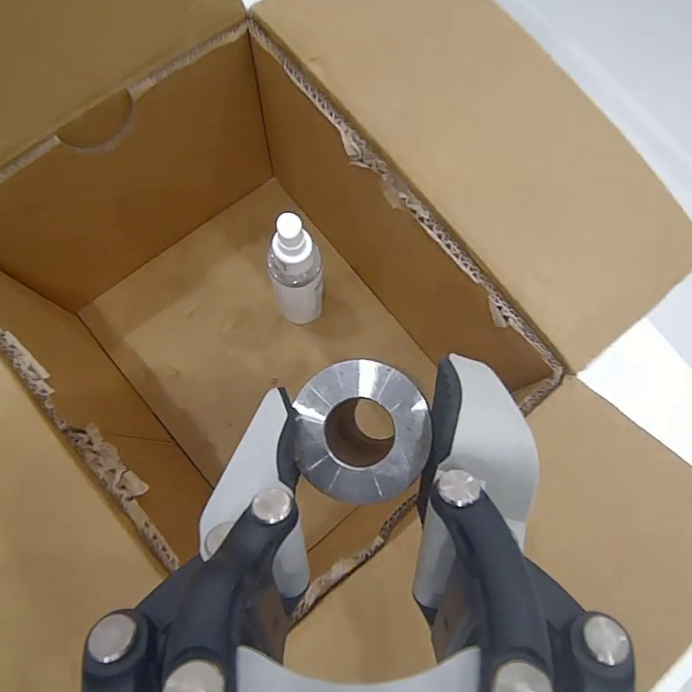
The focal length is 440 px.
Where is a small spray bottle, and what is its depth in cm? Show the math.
Location: (292, 273)
Edge pixels: (267, 271), (322, 265)
Size in pixels = √((322 - 267)² + (271 - 265)²) = 55 px
True size ≈ 3.9 cm
Distance = focal length × true size / size in pixels = 440 × 3.9 / 55 = 31.2 cm
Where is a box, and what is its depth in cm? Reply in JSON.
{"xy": [447, 119], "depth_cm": 26.8}
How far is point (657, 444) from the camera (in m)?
0.23
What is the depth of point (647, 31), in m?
1.33
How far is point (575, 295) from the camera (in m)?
0.26
